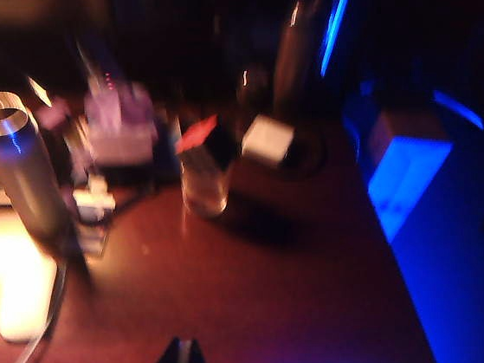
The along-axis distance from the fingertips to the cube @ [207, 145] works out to 0.430 metres.
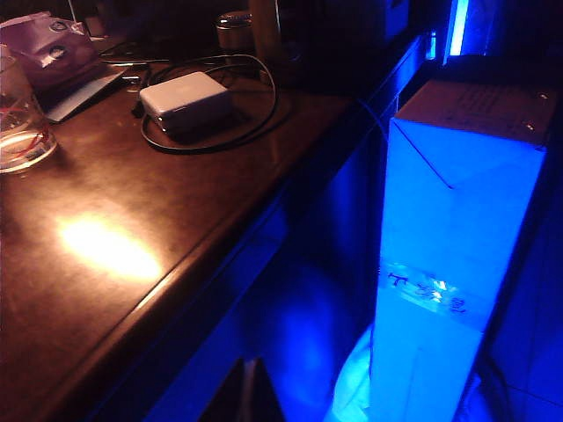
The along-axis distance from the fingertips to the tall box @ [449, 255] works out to 0.237 metres.
